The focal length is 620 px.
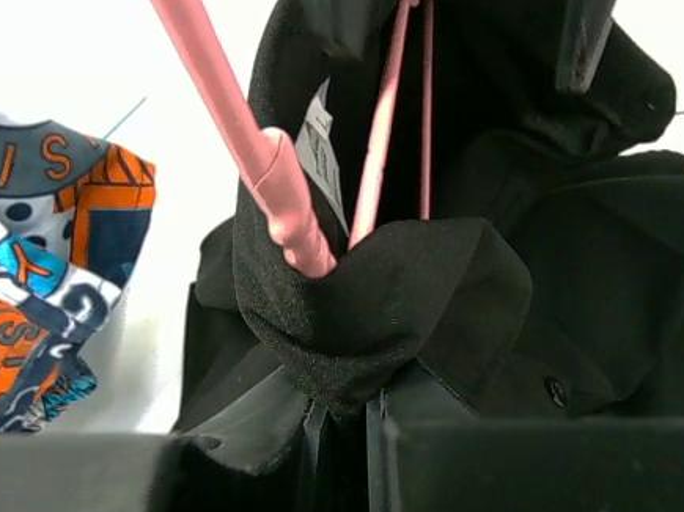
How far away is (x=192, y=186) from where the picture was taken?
0.44 m

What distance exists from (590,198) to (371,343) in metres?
0.24

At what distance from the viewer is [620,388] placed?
0.886 feet

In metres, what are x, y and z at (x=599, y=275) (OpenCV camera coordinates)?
(0.122, 0.009, 0.282)

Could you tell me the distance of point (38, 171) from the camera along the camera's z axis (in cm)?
27.0

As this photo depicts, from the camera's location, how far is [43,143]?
270 mm

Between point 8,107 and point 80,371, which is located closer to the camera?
point 8,107

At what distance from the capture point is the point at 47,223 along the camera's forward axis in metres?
0.28

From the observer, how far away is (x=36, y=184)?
0.27m

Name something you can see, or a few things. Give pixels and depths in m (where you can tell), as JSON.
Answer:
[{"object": "shirt", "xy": [614, 264], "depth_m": 0.282}, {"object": "hanger", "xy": [198, 44]}]

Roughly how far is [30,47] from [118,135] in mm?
146

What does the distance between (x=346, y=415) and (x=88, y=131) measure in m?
0.45

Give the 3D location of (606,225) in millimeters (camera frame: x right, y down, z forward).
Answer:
(128, -15, 289)

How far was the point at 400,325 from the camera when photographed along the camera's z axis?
9.8 cm

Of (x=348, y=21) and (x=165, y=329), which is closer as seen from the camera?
(x=348, y=21)

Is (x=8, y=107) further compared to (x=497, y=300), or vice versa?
(x=8, y=107)

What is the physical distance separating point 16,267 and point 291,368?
0.21 m

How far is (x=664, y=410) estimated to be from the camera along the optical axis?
27.3 centimetres
